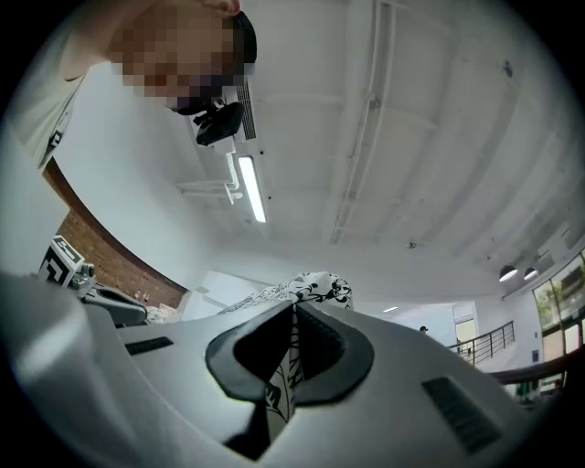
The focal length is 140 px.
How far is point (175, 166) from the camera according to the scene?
2.434 m

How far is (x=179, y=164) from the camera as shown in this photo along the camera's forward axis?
8.024 ft

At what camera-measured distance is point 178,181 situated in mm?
2500

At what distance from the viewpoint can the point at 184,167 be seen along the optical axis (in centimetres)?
247.5

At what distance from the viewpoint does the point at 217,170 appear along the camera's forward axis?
2.623m
